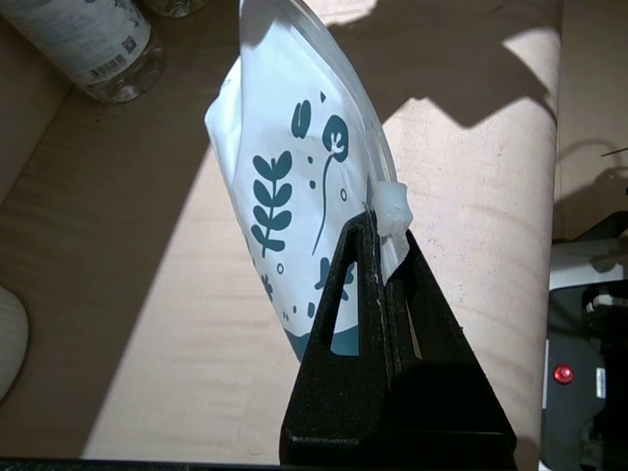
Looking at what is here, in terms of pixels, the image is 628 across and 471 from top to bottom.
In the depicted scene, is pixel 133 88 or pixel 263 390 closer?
pixel 263 390

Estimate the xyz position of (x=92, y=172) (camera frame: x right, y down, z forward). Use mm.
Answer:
(-152, -43, 302)

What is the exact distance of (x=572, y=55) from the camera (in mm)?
1122

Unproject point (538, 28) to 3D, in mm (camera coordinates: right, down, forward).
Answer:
(138, -128, 254)

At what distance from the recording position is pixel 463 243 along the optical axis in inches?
8.09

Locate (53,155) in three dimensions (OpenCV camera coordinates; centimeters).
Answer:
(-19.0, -5.8, 32.1)

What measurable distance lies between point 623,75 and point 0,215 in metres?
1.33

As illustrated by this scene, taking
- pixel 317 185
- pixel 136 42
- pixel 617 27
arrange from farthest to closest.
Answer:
pixel 617 27 → pixel 136 42 → pixel 317 185

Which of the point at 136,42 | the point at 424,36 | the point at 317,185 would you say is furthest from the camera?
the point at 136,42

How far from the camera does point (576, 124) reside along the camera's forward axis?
1.03 metres

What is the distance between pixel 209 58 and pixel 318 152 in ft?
0.73

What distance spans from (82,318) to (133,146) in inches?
4.75

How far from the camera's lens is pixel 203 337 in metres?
0.22

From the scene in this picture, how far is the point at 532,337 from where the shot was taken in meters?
0.19

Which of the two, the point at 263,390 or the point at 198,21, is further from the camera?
the point at 198,21

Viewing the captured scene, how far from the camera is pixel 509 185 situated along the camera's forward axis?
0.21 metres

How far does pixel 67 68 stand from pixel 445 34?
9.81 inches

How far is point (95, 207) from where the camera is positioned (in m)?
0.29

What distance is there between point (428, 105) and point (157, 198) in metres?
0.18

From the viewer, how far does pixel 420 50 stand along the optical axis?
266 millimetres

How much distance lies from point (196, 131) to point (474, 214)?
0.616 feet

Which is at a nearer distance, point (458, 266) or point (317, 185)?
point (317, 185)

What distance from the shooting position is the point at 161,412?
0.21 meters
